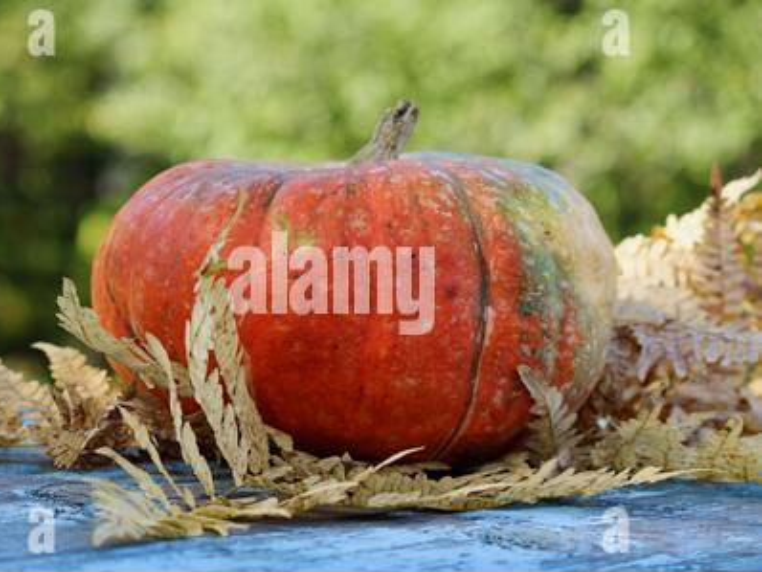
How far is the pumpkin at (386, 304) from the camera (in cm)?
121.5
